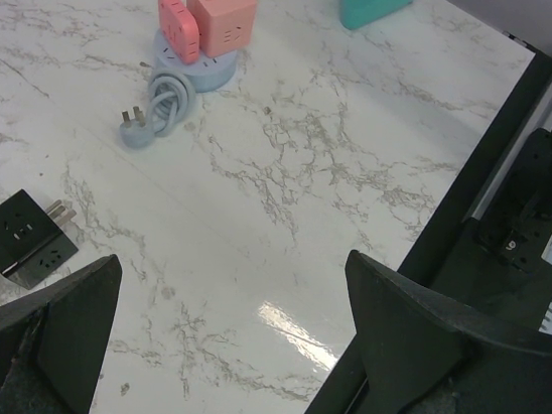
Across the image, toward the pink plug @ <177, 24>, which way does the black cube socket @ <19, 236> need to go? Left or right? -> right
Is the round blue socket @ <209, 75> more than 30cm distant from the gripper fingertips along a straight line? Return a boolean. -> True
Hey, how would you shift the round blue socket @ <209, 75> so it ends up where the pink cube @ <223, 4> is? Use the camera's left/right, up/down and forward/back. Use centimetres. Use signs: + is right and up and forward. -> (1.8, 6.3, -3.8)
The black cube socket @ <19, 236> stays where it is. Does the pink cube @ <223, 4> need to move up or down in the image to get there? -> down
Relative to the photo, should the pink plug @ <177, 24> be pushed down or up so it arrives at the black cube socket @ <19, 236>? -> down
